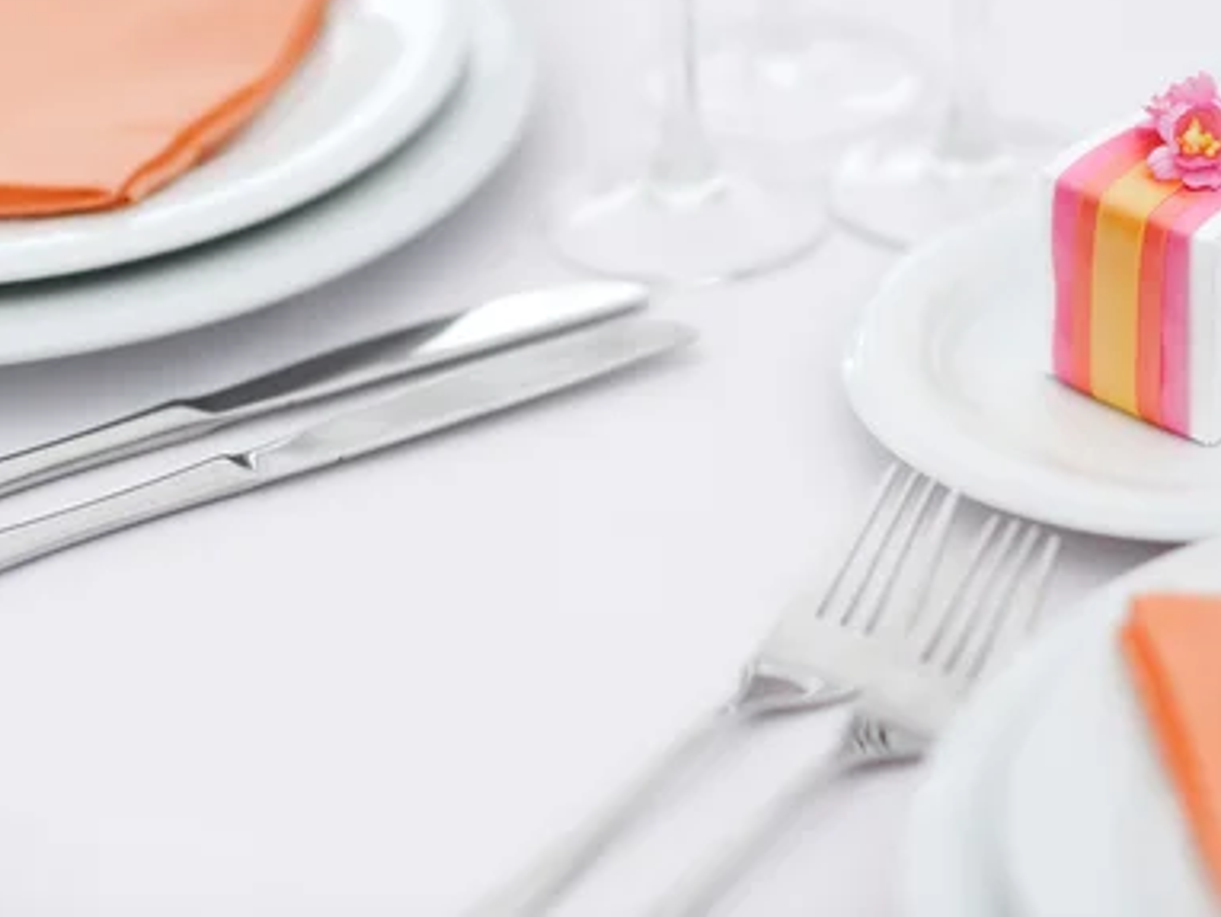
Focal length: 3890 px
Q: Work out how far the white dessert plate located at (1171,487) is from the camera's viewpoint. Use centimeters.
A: 84
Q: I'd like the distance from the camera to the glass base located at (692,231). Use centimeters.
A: 97
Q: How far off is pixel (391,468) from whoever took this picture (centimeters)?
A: 87
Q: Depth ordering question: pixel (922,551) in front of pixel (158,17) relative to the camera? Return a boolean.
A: true
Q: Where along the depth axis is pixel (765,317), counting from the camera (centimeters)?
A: 93
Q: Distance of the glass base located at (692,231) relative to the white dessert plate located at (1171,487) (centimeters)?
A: 18
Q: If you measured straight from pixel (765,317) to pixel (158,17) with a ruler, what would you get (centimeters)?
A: 20
